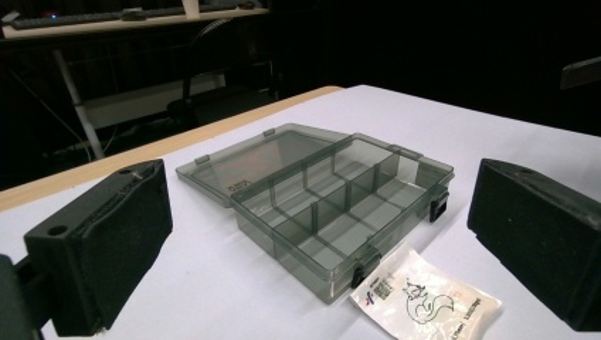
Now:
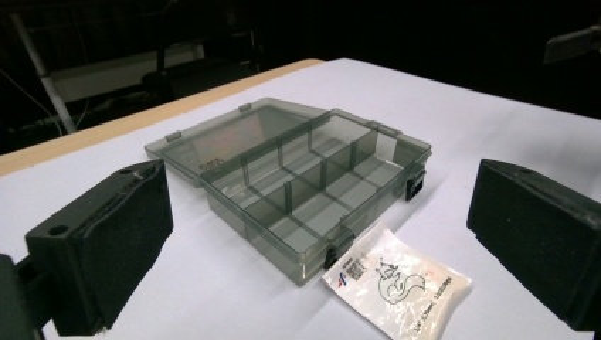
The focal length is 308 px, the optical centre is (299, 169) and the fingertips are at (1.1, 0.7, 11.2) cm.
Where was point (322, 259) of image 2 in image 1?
[349, 278]
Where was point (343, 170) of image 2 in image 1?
[366, 192]
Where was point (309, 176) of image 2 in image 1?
[333, 197]
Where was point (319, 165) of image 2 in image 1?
[343, 187]
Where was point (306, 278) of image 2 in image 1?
[334, 296]
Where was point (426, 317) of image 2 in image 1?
[456, 338]
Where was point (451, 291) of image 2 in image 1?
[481, 312]
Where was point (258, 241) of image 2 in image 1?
[287, 259]
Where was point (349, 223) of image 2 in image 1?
[375, 242]
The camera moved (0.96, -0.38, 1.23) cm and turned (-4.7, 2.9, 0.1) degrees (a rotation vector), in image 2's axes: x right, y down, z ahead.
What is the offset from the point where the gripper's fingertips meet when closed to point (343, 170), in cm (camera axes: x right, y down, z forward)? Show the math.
Match in image 1: (366, 192)
Lens distortion: small
Without the rotation = (366, 192) rotated by (4.7, -2.9, -0.1) degrees = (350, 166)
Shift in x = 350 - 343 = 7 px, too small to triangulate
Depth ≈ 33.5 cm
Right of the camera = (x - centre x) * depth / focal length = (343 - 299) * 33.5 / 308 = 4.8 cm
Down from the camera = (y - centre y) * depth / focal length = (170 - 169) * 33.5 / 308 = 0.1 cm
Offset = (right, down, depth) - fingertips = (4.8, 0.1, 33.5) - (1.1, 0.7, 11.2) = (3.7, -0.6, 22.3) cm
Would the fingertips close on that exact spot? no
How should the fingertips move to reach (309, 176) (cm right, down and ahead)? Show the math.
Match in image 1: (333, 197)
Lens distortion: small
Without the rotation = (333, 197) rotated by (4.7, -2.9, -0.1) degrees = (317, 172)
Shift in x = 317 - 309 = 8 px, too small to triangulate
Depth ≈ 28.9 cm
Right of the camera = (x - centre x) * depth / focal length = (309 - 299) * 28.9 / 308 = 0.9 cm
Down from the camera = (y - centre y) * depth / focal length = (176 - 169) * 28.9 / 308 = 0.7 cm
Offset = (right, down, depth) - fingertips = (0.9, 0.7, 28.9) - (1.1, 0.7, 11.2) = (-0.2, 0.0, 17.7) cm
Would the fingertips close on that exact spot? no
